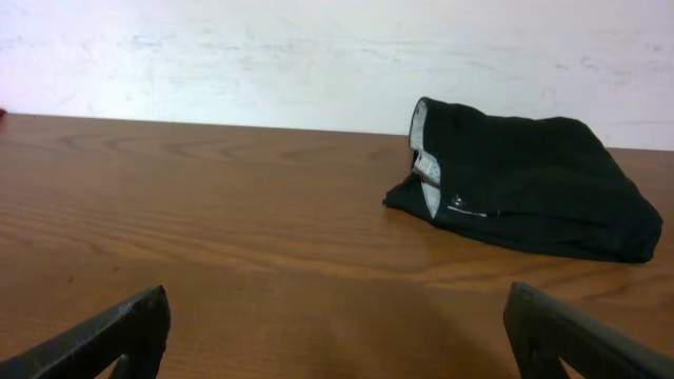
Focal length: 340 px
Depth reading at the spot at pixel x=262, y=325?
Approximately 0.285 m
how far between the spot at pixel x=557, y=208 and the spot at pixel x=511, y=92
Approximately 0.271 m
Taking depth into account, what's the distance between the spot at pixel x=324, y=134 and the spot at pixel x=149, y=108?
Approximately 0.343 m
Find the distance between the spot at pixel x=511, y=92 and the camera.
Approximately 0.553 m
